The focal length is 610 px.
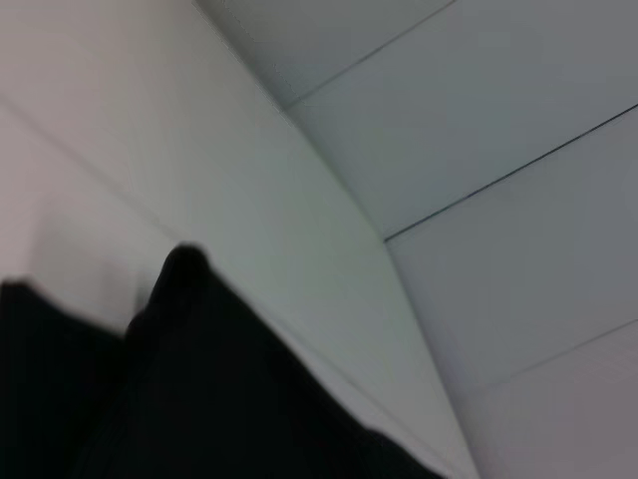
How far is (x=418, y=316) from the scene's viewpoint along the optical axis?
114.6 cm

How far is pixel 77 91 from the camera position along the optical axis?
419mm

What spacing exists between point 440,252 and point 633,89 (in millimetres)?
451

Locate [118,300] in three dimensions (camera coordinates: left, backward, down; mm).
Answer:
(105, -329, 31)

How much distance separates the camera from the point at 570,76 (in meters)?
1.072

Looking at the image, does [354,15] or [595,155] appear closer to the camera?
[354,15]

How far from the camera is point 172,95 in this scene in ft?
1.959

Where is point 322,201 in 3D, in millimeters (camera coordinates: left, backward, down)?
(-16, -976, -67)

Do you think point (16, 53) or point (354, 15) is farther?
point (354, 15)

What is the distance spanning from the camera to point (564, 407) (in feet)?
3.108

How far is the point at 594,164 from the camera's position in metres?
1.116

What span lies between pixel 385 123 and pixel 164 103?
22.52 inches

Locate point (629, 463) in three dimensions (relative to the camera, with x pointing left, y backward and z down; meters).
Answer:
(-0.450, -0.870, 0.314)

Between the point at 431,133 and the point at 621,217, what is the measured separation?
13.90 inches

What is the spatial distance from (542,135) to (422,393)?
0.555 m

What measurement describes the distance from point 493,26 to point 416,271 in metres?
0.464

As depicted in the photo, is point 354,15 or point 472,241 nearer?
point 354,15

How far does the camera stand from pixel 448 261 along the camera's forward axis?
3.840ft

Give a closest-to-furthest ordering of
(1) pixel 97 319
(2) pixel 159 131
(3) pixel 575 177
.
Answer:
(1) pixel 97 319, (2) pixel 159 131, (3) pixel 575 177

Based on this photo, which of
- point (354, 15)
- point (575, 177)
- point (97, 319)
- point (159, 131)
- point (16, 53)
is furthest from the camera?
point (575, 177)

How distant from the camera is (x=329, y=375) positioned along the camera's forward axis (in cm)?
57.4

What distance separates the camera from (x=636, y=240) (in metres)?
1.016

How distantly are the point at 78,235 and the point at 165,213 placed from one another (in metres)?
0.114
